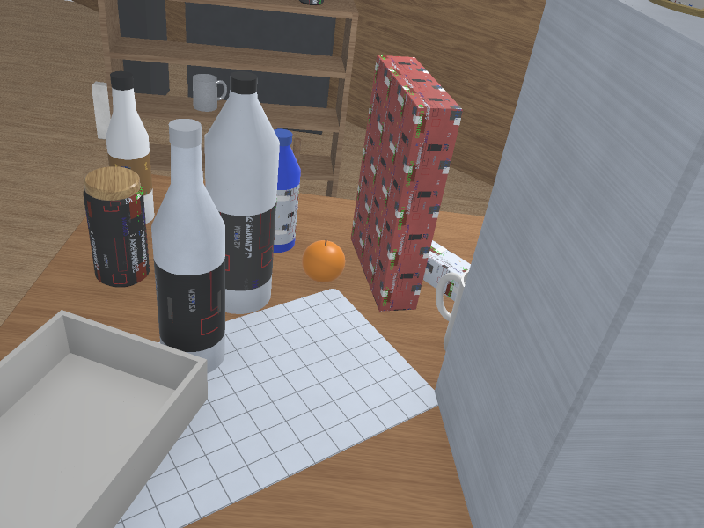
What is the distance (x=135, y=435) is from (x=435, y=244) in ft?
1.69

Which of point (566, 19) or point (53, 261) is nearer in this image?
point (566, 19)

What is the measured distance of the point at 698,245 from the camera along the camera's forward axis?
0.35 meters

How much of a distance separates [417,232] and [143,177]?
1.419 ft

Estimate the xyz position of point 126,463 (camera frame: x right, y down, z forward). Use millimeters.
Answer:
(-203, 180, 555)

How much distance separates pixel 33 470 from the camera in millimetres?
602

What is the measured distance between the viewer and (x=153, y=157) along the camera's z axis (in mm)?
2061

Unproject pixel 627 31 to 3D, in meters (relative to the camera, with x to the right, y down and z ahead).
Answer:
(0.172, -0.145, 0.384)

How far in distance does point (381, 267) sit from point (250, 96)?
0.30 metres

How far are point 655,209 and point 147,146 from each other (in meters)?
0.76

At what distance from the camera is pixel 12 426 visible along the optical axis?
2.099 feet

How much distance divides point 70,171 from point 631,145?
8.831 ft

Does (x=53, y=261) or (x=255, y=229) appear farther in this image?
(x=53, y=261)

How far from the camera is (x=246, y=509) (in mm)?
599

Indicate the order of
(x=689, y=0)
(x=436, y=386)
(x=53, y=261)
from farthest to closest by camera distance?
(x=53, y=261) > (x=436, y=386) > (x=689, y=0)

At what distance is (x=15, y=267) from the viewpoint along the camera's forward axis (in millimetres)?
2090

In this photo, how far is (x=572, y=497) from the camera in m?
0.49

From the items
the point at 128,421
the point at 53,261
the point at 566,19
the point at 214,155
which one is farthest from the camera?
the point at 53,261

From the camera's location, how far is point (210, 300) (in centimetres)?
67.6

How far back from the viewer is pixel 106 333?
0.69 meters

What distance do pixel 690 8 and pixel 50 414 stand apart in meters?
0.68

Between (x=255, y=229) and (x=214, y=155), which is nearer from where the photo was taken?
(x=214, y=155)

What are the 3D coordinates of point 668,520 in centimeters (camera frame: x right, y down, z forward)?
(27.2, 22.1, 53.0)
